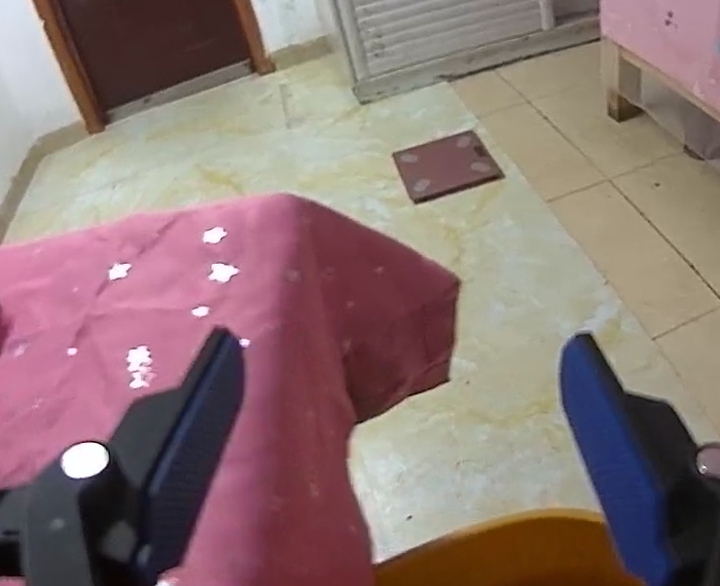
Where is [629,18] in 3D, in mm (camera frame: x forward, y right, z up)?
(1301, 687, 684)

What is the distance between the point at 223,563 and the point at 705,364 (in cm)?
106.0

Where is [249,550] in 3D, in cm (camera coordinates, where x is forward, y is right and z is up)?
(20.2, -4.1, -9.5)

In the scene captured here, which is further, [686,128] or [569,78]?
[569,78]

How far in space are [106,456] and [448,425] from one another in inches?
40.83

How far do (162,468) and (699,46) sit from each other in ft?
4.572

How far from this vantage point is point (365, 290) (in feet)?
1.293

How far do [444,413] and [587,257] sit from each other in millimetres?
494

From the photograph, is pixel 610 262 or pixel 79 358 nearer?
pixel 79 358

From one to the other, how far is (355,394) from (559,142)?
1.349 m

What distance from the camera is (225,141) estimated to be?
2.110 meters

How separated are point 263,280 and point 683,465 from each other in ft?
0.802

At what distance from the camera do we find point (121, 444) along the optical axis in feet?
0.291

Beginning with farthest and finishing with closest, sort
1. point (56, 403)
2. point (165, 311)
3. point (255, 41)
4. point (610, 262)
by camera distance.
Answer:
point (255, 41) > point (610, 262) > point (165, 311) > point (56, 403)

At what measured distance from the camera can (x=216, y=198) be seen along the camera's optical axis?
72.37 inches

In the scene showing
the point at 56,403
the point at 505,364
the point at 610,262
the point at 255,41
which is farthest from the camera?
the point at 255,41

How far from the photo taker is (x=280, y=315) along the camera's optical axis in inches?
11.17

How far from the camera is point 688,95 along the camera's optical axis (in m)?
1.203

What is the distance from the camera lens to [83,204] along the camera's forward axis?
6.710 ft

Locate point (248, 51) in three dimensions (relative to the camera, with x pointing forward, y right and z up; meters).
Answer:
(2.448, -0.503, 1.045)

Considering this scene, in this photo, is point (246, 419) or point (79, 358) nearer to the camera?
point (246, 419)

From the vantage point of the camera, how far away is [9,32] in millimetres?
2126

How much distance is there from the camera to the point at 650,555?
7.0 cm
